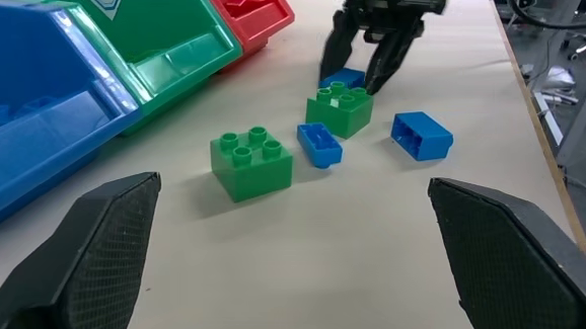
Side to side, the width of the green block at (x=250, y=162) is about 1.6 inches.
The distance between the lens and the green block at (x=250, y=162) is 7.5 inches.
